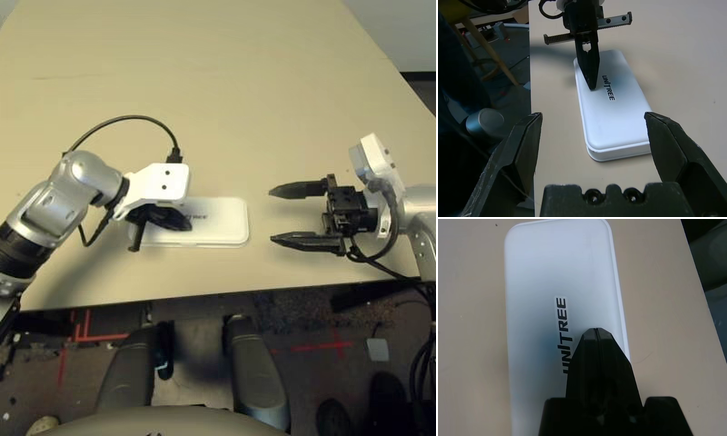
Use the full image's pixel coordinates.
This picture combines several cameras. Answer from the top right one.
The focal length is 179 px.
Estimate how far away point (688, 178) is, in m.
0.079
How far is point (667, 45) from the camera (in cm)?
35.0
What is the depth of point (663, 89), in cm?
26.8
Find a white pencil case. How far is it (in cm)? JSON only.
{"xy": [616, 131], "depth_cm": 20.7}
